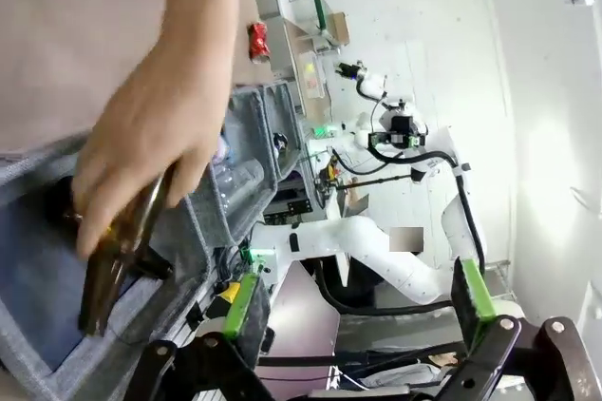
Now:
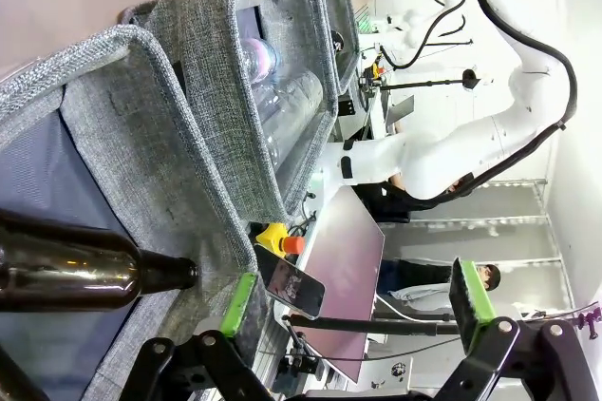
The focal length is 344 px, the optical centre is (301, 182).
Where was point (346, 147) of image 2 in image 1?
[293, 227]
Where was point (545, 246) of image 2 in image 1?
hidden
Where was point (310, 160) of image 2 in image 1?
[253, 215]
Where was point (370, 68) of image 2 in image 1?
[325, 170]
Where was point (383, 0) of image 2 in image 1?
[339, 108]
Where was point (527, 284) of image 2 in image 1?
hidden
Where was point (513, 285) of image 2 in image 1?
hidden
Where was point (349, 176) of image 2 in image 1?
[297, 249]
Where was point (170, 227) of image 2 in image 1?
[158, 241]
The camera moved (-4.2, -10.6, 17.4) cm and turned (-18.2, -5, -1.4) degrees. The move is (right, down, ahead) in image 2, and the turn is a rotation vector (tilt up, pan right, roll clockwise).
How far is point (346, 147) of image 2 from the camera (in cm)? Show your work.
In image 1: (293, 227)
Lens distortion: small
Without the rotation = (293, 227) rotated by (18.2, 5, 1.4) degrees = (324, 117)
Shift in y = 117 - 147 = -30 px
Pixels from centre = 117 - 182 = -65 px
Depth = (focal length × move down - pixels from centre × move ahead) / shift = (344 × (-10.6) - (-65) × 17.4) / (-30) = (-3646.4 - (-1131)) / (-30) = -2515.4 / (-30) = 83.8 cm
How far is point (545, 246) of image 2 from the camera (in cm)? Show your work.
In image 1: hidden, so can't triangulate
Depth ≈ 310.4 cm
